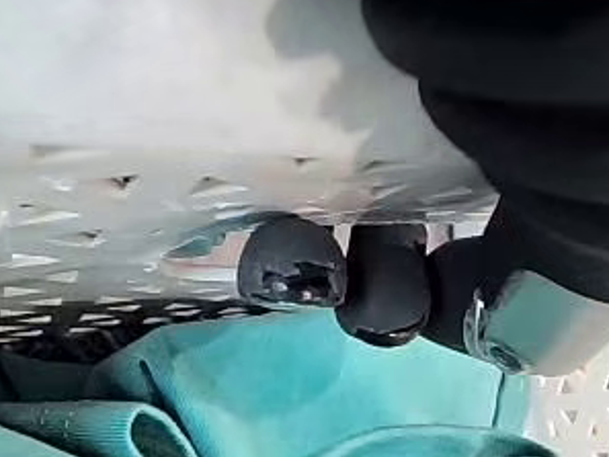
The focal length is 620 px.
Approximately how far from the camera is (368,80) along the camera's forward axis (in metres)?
0.074

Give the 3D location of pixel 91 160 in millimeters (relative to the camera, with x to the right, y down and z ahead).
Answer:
(-25, -8, 74)

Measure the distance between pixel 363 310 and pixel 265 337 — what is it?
0.155 feet

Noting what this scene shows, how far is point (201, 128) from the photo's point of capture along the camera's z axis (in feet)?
0.234

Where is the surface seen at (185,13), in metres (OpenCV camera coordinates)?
(-0.012, -0.022, 0.063)

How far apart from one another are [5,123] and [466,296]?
8.4 centimetres

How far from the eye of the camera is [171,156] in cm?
7.5

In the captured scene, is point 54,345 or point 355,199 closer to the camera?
point 355,199

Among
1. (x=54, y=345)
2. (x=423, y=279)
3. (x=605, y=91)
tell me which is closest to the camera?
(x=605, y=91)

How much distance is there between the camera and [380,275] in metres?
0.118

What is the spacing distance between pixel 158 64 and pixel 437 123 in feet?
0.112

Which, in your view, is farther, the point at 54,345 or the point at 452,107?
the point at 54,345

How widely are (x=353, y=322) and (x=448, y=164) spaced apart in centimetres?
4.2

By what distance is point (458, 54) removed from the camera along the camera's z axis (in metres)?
0.061

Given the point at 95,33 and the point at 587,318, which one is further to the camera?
the point at 587,318

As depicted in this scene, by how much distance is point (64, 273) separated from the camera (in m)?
0.123

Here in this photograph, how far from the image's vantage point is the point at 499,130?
2.66 inches

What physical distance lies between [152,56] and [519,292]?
0.219 ft

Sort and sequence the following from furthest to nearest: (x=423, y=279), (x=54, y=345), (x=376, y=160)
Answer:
1. (x=54, y=345)
2. (x=423, y=279)
3. (x=376, y=160)

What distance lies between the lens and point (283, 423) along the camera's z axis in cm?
15.6

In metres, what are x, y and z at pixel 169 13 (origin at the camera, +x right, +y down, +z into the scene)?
(-0.013, -0.021, 0.062)

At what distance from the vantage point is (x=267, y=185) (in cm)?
9.0

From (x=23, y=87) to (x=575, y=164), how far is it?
0.057m
